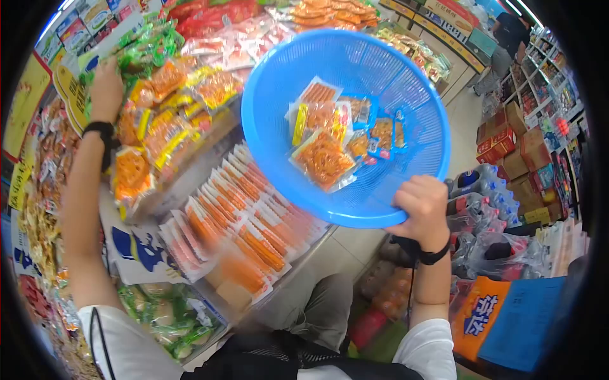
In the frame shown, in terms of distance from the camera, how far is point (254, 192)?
0.338 meters

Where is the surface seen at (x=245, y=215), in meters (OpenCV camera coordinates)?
(-0.091, 0.047, 0.328)

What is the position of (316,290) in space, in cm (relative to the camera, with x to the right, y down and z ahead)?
(7.1, 39.1, 67.0)

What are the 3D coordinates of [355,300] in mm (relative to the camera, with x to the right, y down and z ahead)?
(322, 635, 930)

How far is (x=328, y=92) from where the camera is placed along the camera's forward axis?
0.354m

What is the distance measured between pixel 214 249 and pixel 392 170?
37.5 cm

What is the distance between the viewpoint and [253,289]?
0.319 meters

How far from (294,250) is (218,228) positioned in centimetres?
14.0

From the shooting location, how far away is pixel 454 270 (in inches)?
19.37

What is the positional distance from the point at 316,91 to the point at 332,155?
0.475 ft

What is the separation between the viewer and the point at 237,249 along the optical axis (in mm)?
319

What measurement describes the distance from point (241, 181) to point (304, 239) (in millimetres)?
151

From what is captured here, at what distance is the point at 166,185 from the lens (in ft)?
0.967

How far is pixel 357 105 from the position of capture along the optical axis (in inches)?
13.81

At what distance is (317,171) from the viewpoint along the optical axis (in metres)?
0.327

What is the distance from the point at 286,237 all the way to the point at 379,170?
0.693 ft

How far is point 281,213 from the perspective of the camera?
33.0cm
